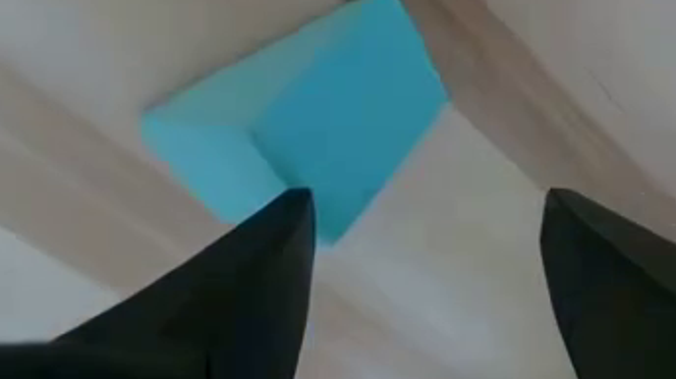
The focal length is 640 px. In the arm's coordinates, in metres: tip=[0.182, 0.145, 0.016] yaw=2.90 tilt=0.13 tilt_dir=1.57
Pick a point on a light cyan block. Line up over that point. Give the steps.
Light cyan block: pixel (303, 116)
Going straight down, the gripper lands at: (419, 146)
Offset right in the picture ≈ -0.022 m
Offset up in the picture ≈ 0.016 m
Picture right, in the arm's axes = (cos(yaw), sin(yaw)) = (cos(2.90), sin(2.90)) = (-0.971, 0.239)
Picture up, in the arm's axes = (-sin(yaw), cos(yaw)) = (-0.239, -0.971)
Move = offset right * picture right + offset up * picture up = -0.022 * (-0.971, 0.239) + 0.016 * (-0.239, -0.971) = (0.018, -0.021) m
New position = tip + move = (0.182, 0.145) + (0.018, -0.021) = (0.200, 0.124) m
Length of the move = sqrt(0.018^2 + (-0.021)^2) = 0.028 m
Lined up before the move (within 0.02 m)? 0.028 >= 0.02, so no
